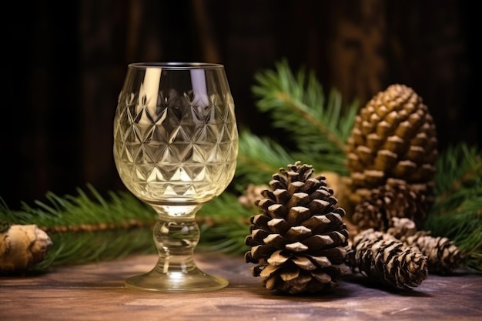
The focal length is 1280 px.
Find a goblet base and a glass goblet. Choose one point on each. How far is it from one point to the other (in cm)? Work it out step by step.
Goblet base: pixel (176, 282), depth ≈ 81.4 cm
Glass goblet: pixel (175, 159), depth ≈ 79.8 cm
Offset in the image plane ≈ 7.8 cm
Depth offset = 81.4 − 79.8 = 1.6 cm
Total distance = √(offset in the image plane² + depth offset²) = √(7.8² + 1.6²) = 8.0 cm
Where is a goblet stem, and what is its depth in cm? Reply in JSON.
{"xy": [176, 254], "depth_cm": 82.6}
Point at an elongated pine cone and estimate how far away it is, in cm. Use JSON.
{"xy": [297, 234], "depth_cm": 77.5}
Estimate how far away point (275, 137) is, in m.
1.114
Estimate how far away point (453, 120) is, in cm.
104.9
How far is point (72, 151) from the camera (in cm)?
114.4
